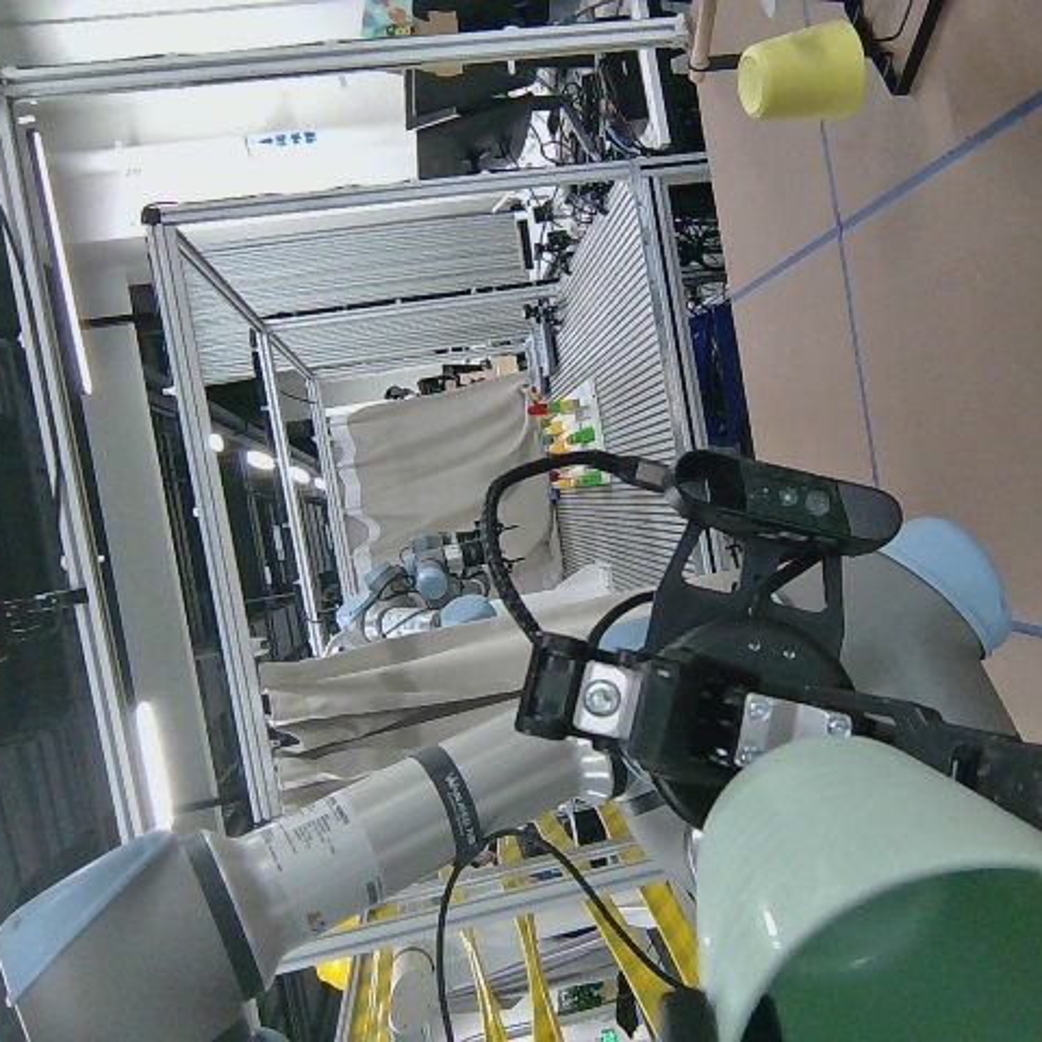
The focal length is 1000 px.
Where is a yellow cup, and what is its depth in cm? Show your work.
Pixel: (806, 74)
Endpoints: (739, 69), (865, 69)
Span in the image = 865 - 739 = 126 px
Real span: about 10.1 cm
Distance from the camera = focal length * real span / span in the image = 1000 * 10.1 / 126 = 80.2 cm
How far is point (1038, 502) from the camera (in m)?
0.81
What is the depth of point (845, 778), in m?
0.19
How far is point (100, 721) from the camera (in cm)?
135.5
